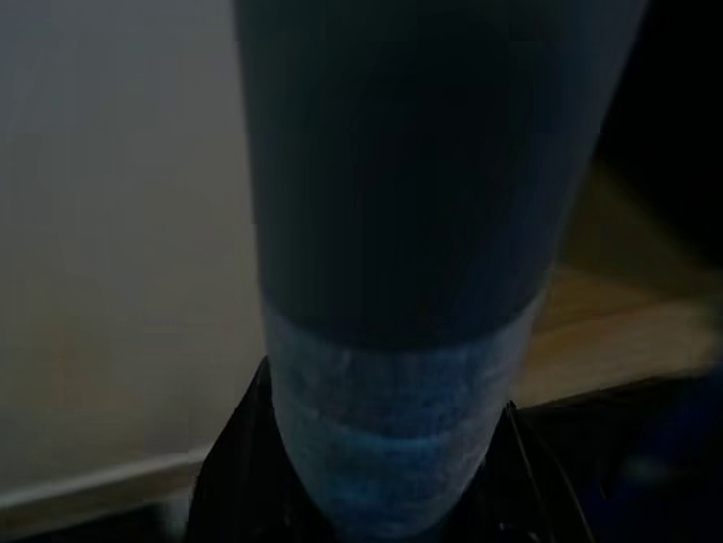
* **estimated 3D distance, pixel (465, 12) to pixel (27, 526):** 902 mm
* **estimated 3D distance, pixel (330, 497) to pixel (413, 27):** 47 mm
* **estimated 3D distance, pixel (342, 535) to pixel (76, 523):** 863 mm
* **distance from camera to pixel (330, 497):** 62 mm
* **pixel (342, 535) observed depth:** 65 mm
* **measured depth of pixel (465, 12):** 42 mm
